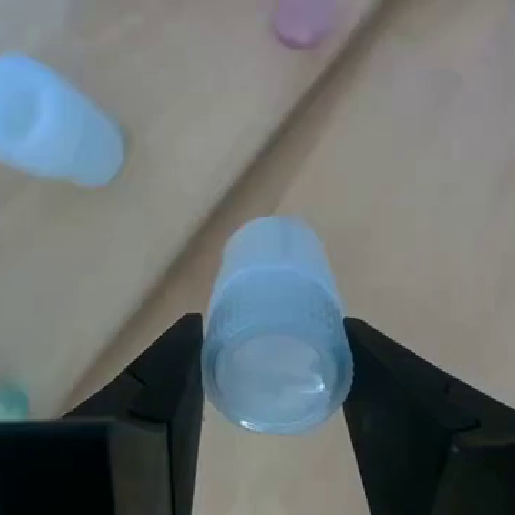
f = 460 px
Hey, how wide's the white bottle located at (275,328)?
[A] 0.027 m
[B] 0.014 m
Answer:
[A] 0.027 m
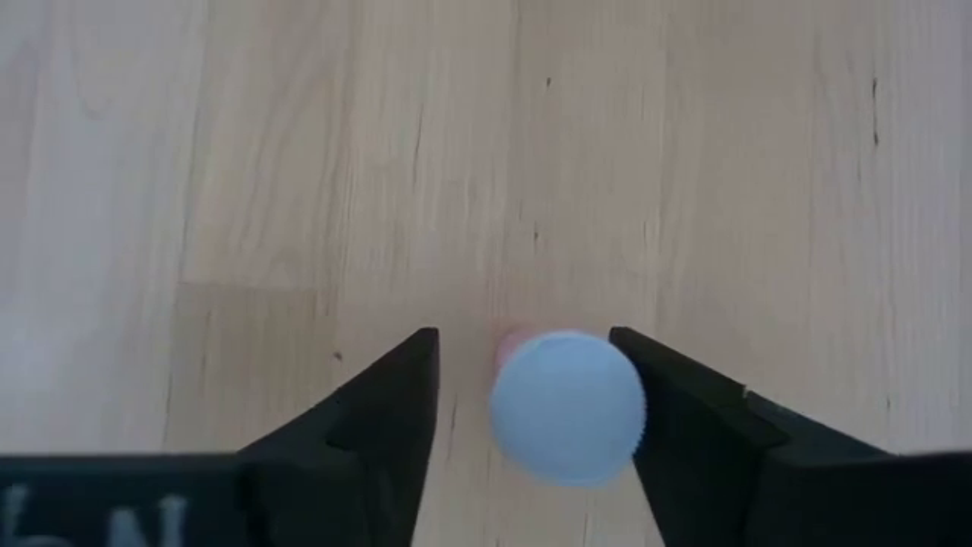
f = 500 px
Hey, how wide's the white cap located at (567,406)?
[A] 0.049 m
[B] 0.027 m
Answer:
[B] 0.027 m
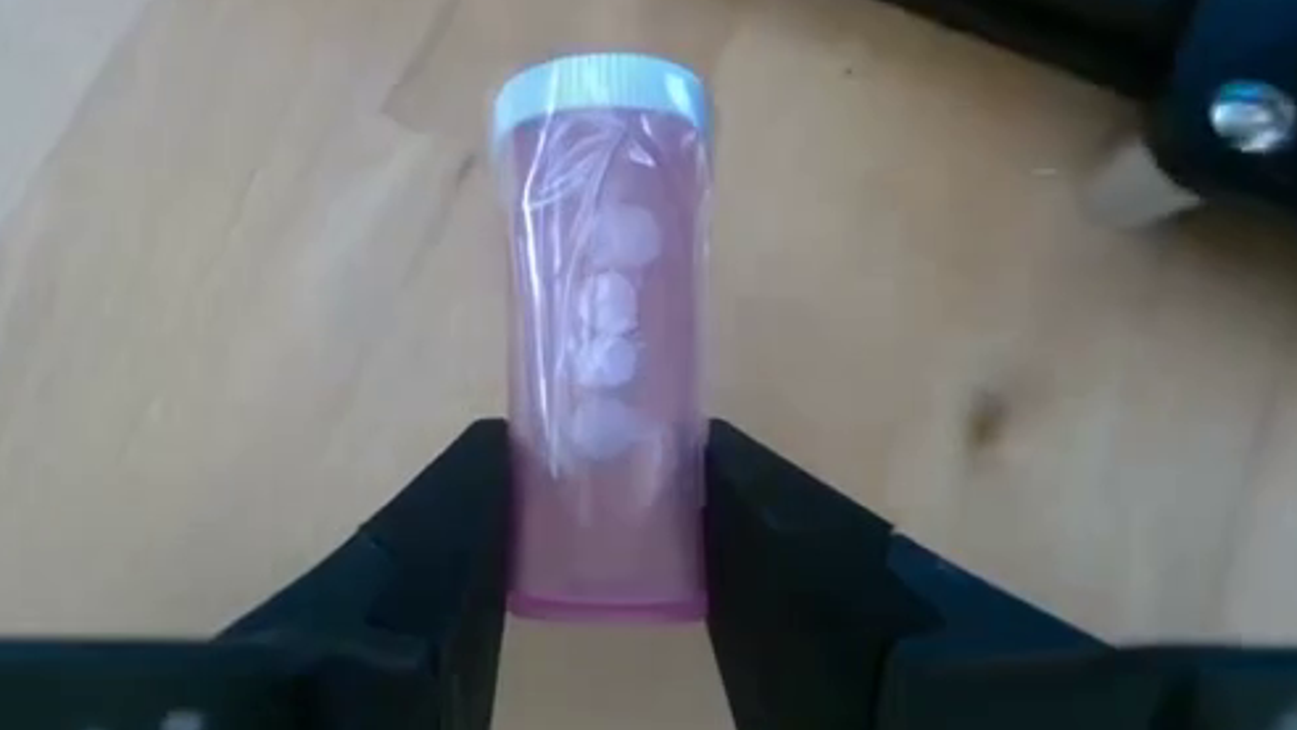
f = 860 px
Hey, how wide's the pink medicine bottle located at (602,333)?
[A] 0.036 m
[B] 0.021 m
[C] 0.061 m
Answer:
[B] 0.021 m
